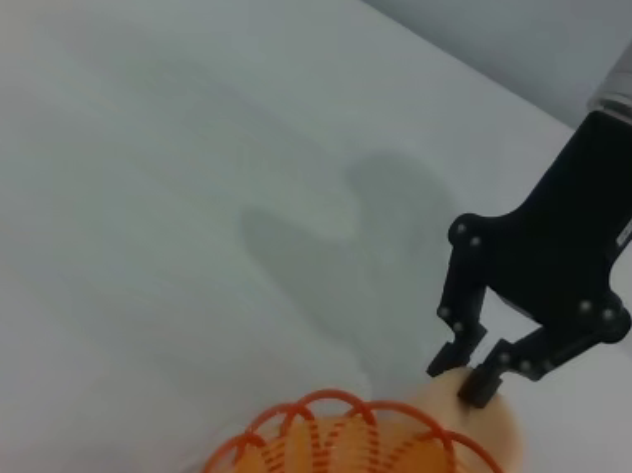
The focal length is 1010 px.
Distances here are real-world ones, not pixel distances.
**Distance of the spot at (x=435, y=447) relative to the spot at (x=93, y=184)? No need to be exact.**
About 0.23 m, straight-line.

**Let me know the depth of the spot at (x=93, y=184). No need to be exact.**
About 0.54 m from the camera.

**Distance from camera to the spot at (x=429, y=267) minus distance to the spot at (x=435, y=447): what is it? No need to be exact.**
0.21 m more distance.

**Give me the range from the camera to the spot at (x=212, y=260). No need to be exact.**
The camera is 0.54 m from the spot at (x=212, y=260).

**how far is the spot at (x=81, y=346) from the spot at (x=429, y=267) in real life
No need to be exact.**
Somewhere around 0.27 m.

**Estimate the camera's range to the spot at (x=465, y=326). No need to be exact.**
It's roughly 0.48 m from the lens.

**What distance separates the spot at (x=81, y=346) from the camera? No need to be exact.**
0.44 m.

**Report the depth value at the spot at (x=306, y=430). No need to be exact.**
The depth is 0.42 m.

